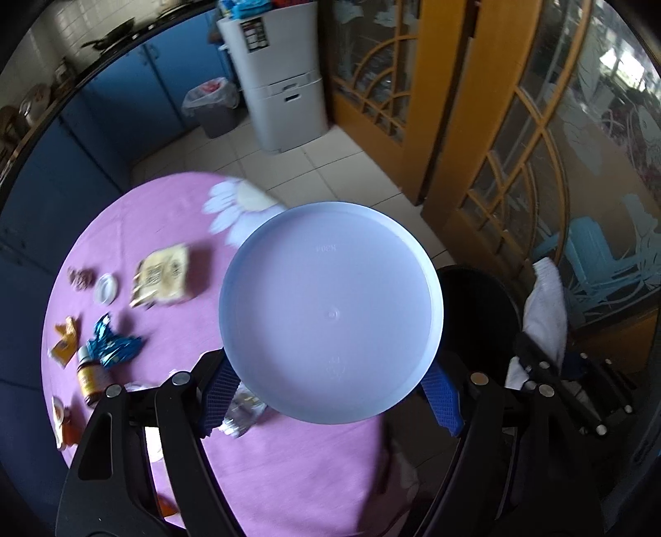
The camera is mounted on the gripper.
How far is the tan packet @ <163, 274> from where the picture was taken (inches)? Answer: Around 7.9 in.
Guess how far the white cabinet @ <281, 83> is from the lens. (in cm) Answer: About 80.1 cm.
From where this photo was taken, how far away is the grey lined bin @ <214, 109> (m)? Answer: The camera is 1.056 m from the grey lined bin @ <214, 109>.
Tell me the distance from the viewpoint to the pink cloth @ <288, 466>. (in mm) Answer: Depth: 154 mm.
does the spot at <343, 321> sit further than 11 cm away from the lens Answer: no
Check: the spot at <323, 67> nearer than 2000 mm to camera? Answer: yes
